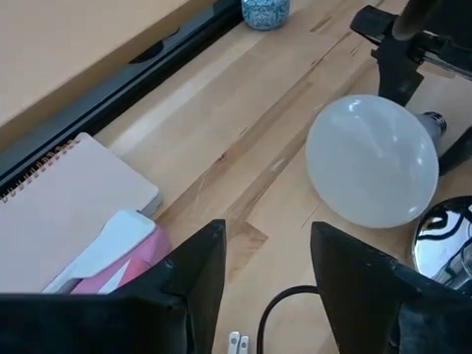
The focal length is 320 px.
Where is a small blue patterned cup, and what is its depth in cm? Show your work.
Location: (262, 19)
Endpoints: (243, 15), (287, 15)
Size in the image = 287 − 243 = 44 px
Physical size ≈ 5.8 cm
Distance from the camera = focal length × physical size ÷ size in the image = 320 × 5.8 ÷ 44 = 42.2 cm
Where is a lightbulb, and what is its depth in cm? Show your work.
Location: (371, 148)
Endpoints: (372, 95), (372, 227)
Size in the image = 227 − 95 = 132 px
Physical size ≈ 9.2 cm
Distance from the camera = focal length × physical size ÷ size in the image = 320 × 9.2 ÷ 132 = 22.3 cm
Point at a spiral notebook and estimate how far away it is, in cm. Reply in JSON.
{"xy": [19, 242], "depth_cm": 26.9}
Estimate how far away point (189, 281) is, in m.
0.07
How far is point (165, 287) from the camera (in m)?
0.06
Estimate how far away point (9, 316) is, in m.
0.04
